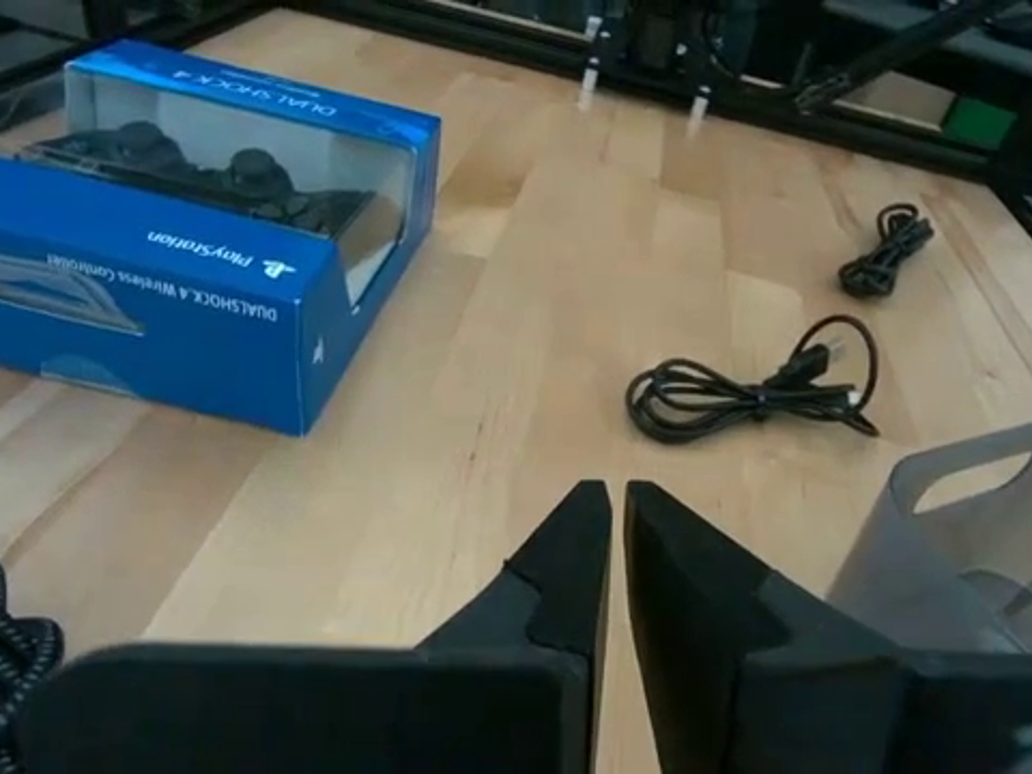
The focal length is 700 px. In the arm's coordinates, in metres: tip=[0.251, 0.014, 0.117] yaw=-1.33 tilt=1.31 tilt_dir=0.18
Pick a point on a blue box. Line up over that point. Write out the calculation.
Blue box: at (138, 226)
Where the gripper would land: below the picture
Error right in the picture ≈ -0.148 m
Error up in the picture ≈ 0.154 m
Picture right, in the arm's axes = (cos(yaw), sin(yaw)) = (cos(-1.33), sin(-1.33)) = (0.238, -0.971)
Picture up, in the arm's axes = (-sin(yaw), cos(yaw)) = (0.971, 0.238)
Move = error right · picture right + error up · picture up = -0.148 · (0.238, -0.971) + 0.154 · (0.971, 0.238) = (0.114, 0.180) m
Goal = tip + move = (0.251, 0.014) + (0.114, 0.180) = (0.365, 0.194) m
Length of the move = √(0.114² + 0.180²) = 0.213 m
Already lined up (within 0.02 m)? 0.213 ≥ 0.02, so no
